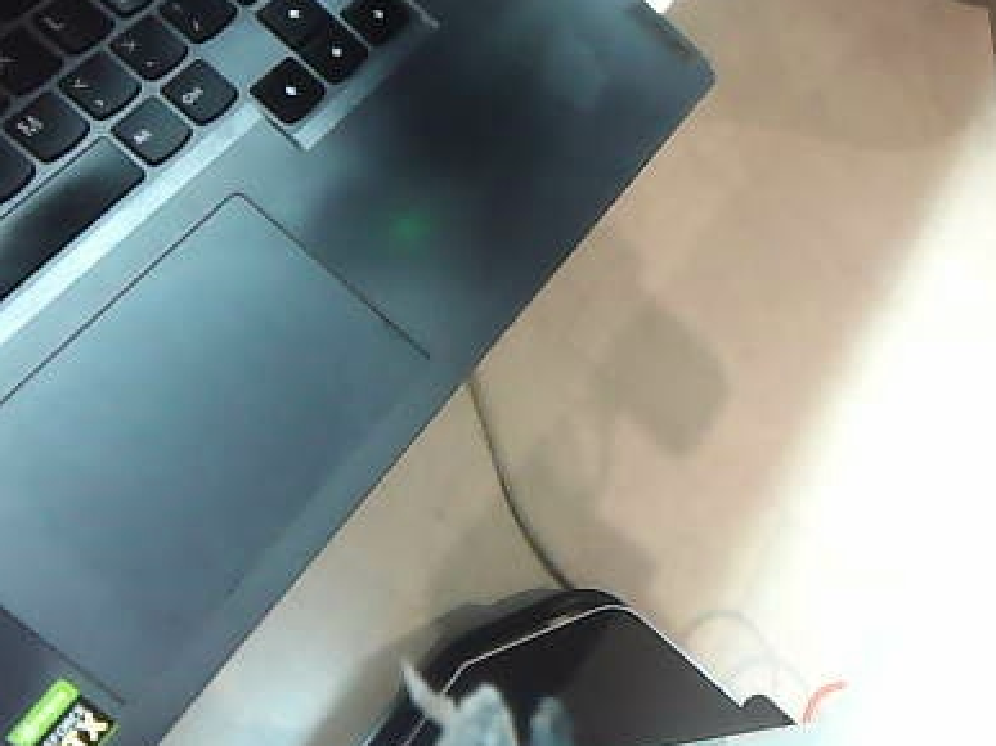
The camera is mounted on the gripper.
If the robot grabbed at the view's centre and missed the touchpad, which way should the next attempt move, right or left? left
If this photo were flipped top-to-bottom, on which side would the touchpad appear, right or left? left
